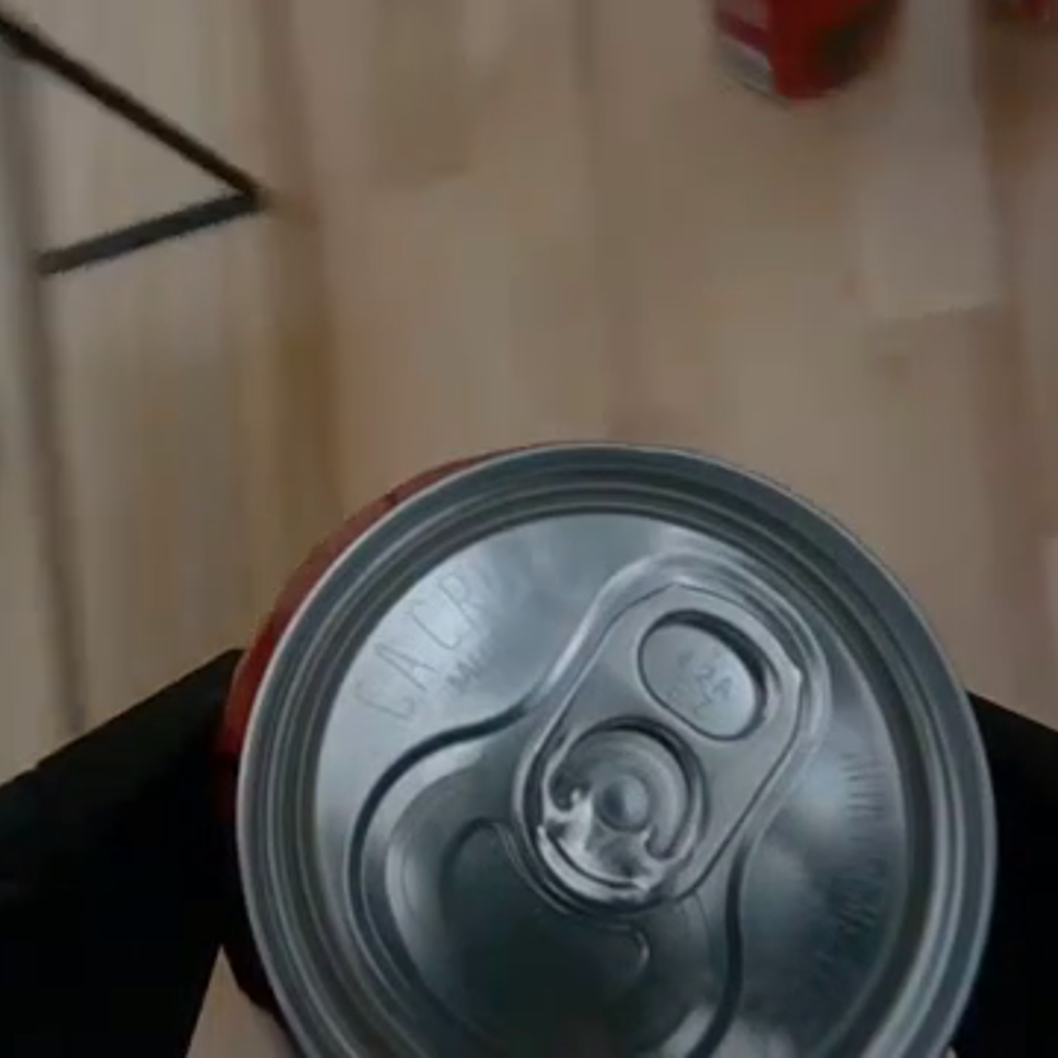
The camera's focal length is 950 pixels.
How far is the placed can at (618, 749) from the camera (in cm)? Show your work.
Physical span ≈ 5.3 cm
Opposite edges: (245, 749), (980, 749)
Span in pixels = 980 - 245 = 735 px
Distance from the camera = focal length * physical span / span in pixels = 950 * 5.3 / 735 = 6.9 cm
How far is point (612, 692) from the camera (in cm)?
6.8
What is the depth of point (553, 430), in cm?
36.1
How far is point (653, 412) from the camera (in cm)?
35.0
